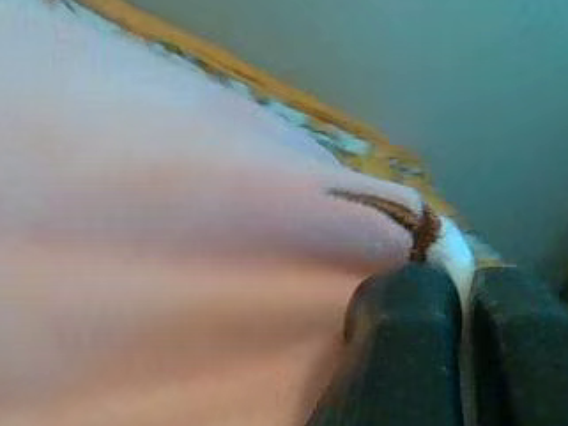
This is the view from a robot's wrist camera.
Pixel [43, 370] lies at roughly 4 in from the camera.
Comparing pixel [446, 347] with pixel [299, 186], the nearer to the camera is pixel [446, 347].
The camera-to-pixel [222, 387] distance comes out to 4 in.
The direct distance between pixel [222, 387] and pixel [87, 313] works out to 1 in.
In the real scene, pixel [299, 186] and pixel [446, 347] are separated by 2 in, point to point.
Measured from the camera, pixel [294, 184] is 5 in away.
